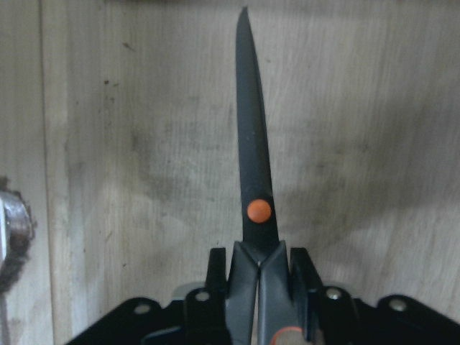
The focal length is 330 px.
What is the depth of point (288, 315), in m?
0.143
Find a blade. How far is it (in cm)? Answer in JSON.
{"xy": [261, 236], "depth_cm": 14.6}
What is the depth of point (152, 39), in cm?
15.3
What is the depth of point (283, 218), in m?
0.173
